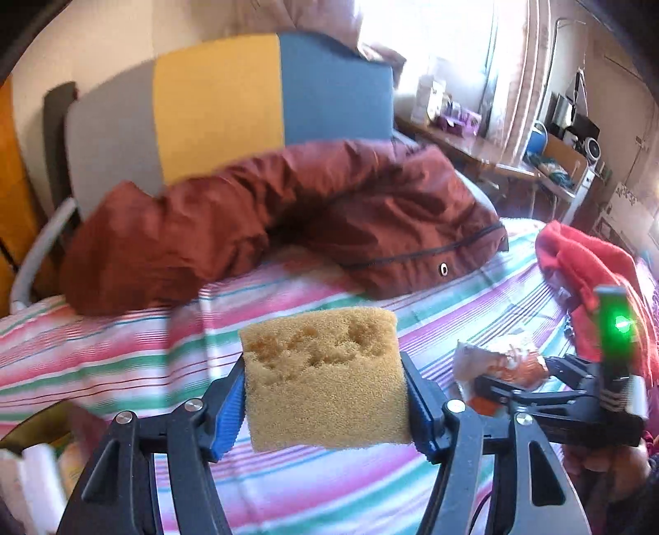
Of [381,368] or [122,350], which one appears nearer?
[381,368]

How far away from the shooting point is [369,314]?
0.313 ft

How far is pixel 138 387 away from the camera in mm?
179

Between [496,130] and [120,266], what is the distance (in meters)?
1.55

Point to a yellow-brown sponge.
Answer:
[325, 378]

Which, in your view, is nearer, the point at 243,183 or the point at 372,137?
the point at 243,183

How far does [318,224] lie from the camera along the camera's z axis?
11.42 inches

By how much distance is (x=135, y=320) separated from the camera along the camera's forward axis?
0.22 metres

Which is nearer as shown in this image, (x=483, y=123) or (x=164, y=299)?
(x=164, y=299)

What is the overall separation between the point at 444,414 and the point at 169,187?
263mm

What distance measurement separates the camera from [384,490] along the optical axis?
145mm

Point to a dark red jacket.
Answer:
(288, 222)

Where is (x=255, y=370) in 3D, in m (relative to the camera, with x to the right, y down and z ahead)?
(-0.027, 0.033, 0.095)

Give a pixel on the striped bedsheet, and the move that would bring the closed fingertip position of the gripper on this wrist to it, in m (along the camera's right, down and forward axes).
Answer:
(123, 353), offset (-0.209, 0.034, 0.066)

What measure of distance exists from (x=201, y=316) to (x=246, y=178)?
14.4 cm

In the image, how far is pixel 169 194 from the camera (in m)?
0.19

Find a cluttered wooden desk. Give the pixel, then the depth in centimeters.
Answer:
(494, 161), 67.0 centimeters

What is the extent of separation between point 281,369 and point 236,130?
727 mm

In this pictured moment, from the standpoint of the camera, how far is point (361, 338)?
3.58 inches

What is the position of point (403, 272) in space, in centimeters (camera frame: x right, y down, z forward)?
(8.8, -1.7, 27.0)

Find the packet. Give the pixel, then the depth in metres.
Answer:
[506,362], 0.167 metres

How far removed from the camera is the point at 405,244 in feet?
0.89
